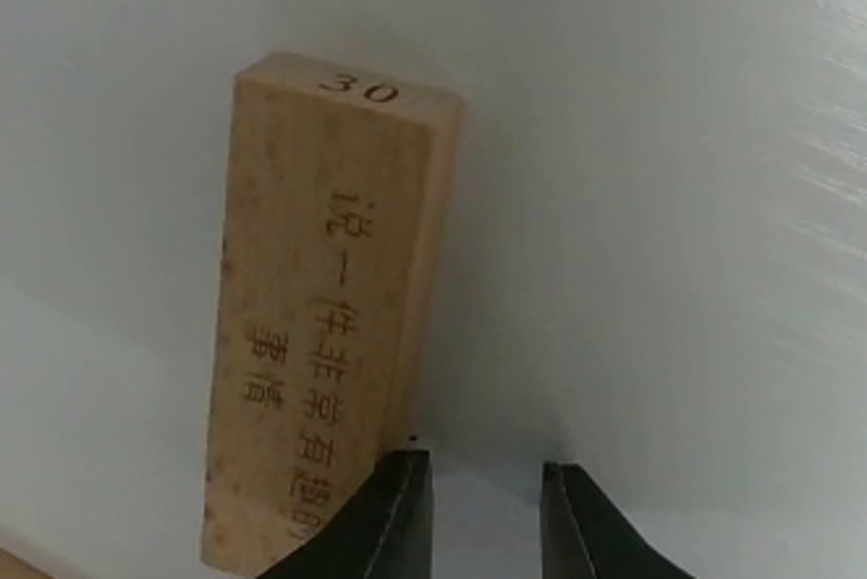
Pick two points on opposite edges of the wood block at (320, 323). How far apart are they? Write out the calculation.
True span ≈ 2.6 cm
Opposite edges: (222, 307), (418, 340)
Apparent span = √((418 - 222)² + (340 - 307)²) = 199 px
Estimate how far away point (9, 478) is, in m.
0.171
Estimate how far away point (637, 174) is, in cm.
12.8
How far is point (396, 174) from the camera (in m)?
0.120
